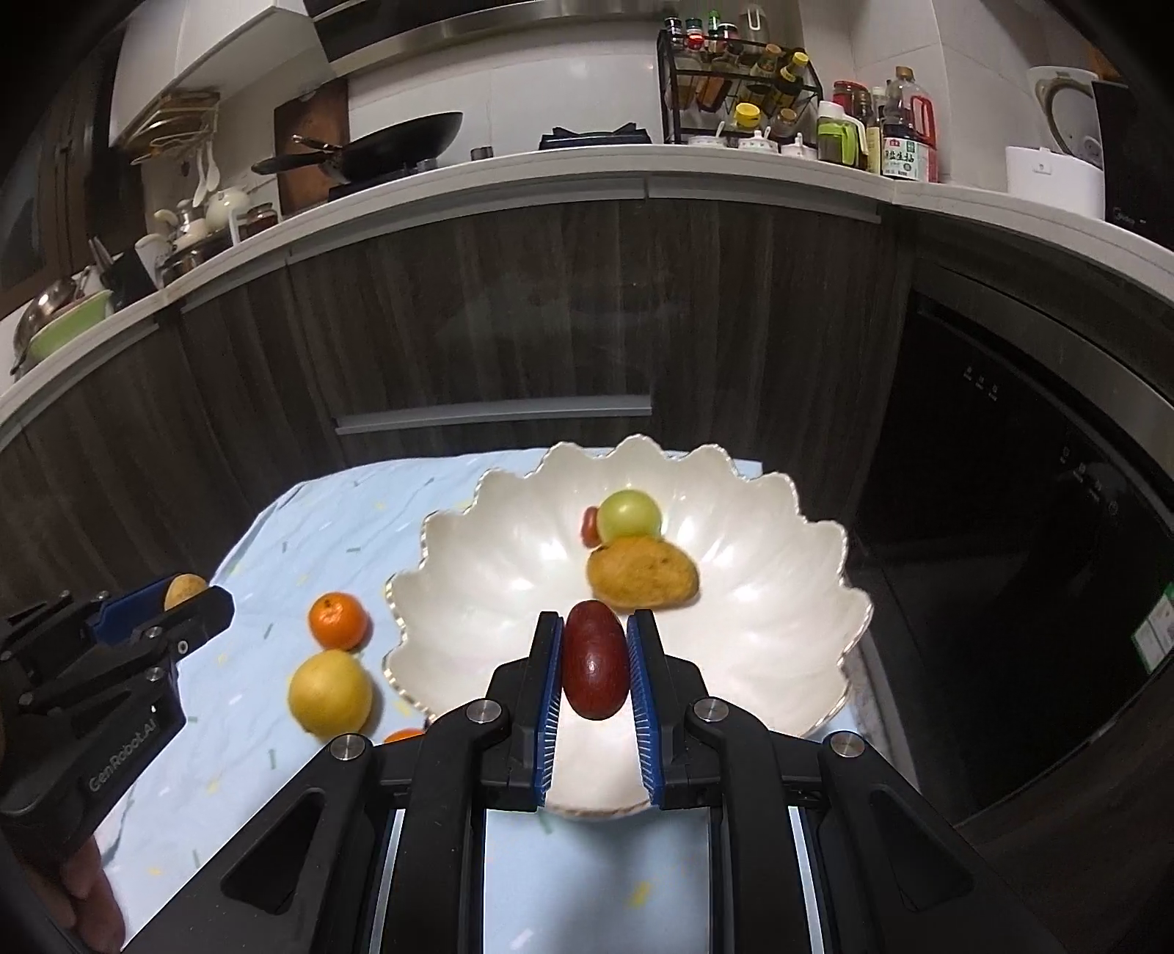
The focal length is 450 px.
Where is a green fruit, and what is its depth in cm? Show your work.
Location: (629, 511)
Edges: (596, 518), (660, 511)
Size in pixels = sqrt((660 - 596)^2 + (518 - 511)^2) = 64 px
Real size ≈ 4.7 cm
Depth = focal length * real size / size in pixels = 450 * 4.7 / 64 = 33.0 cm
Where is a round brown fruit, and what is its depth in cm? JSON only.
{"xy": [596, 677], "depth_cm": 10.1}
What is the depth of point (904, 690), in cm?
57.4
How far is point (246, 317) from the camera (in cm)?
60.8
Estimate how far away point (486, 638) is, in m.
0.293
